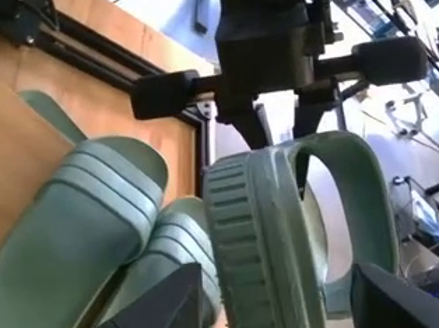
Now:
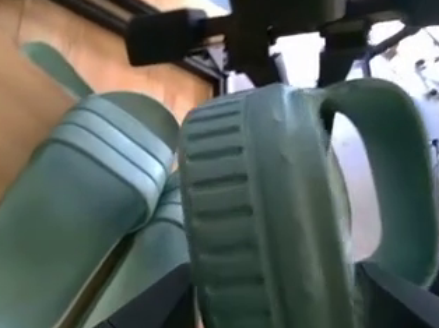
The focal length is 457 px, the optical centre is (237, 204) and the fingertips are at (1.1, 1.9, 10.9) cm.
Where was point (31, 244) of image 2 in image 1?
[35, 275]
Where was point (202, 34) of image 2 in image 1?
[194, 90]
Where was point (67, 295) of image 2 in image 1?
[67, 321]
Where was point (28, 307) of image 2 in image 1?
out of view
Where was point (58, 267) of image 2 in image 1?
[59, 295]
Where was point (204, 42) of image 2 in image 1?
[197, 98]
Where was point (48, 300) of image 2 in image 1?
[50, 327]
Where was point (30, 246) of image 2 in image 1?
[34, 277]
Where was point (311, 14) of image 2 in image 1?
[286, 81]
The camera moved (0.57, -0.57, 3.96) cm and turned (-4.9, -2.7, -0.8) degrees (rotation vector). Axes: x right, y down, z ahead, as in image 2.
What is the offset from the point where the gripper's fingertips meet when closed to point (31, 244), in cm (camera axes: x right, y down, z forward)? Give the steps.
Match in image 1: (35, 275)
Lens distortion: small
Without the rotation = (35, 275) rotated by (4.9, 2.7, 0.8) degrees = (61, 232)
Disparity in x = 61 - 31 = 30 px
Pixels from centre = 61 - 237 = -176 px
Depth = (focal length × move right - pixels from centre × move ahead) / disparity = (457 × 0.57 - (-176) × 3.96) / 30 = (260.49 - (-696.96)) / 30 = 957.45 / 30 = 31.9 cm
Right of the camera ≈ -14.5 cm
Down from the camera ≈ 2.9 cm
Offset = (right, down, depth) - fingertips = (-14.5, 2.9, 31.9) - (1.1, 1.9, 10.9) = (-15.6, 1.0, 21.0) cm
If I closed now, would that point be between the fingertips? no
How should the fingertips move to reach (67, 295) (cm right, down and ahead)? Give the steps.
Match in image 1: (67, 321)
Lens distortion: small
Without the rotation = (67, 321) rotated by (4.9, 2.7, 0.8) degrees = (93, 276)
Disparity in x = 93 - 67 = 26 px
Pixels from centre = 93 - 237 = -144 px
Depth = (focal length × move right - pixels from centre × move ahead) / disparity = (457 × 0.57 - (-144) × 3.96) / 26 = (260.49 - (-570.24)) / 26 = 830.73 / 26 = 32.0 cm
Right of the camera = (x - centre x) × depth / focal length = (67 - 237) × 32.0 / 457 = -11.9 cm
Down from the camera = (y - centre y) × depth / focal length = (295 - 204) × 32.0 / 457 = 6.4 cm
Offset = (right, down, depth) - fingertips = (-11.9, 6.4, 32.0) - (1.1, 1.9, 10.9) = (-13.0, 4.5, 21.1) cm
If I closed now, would that point be between the fingertips? no
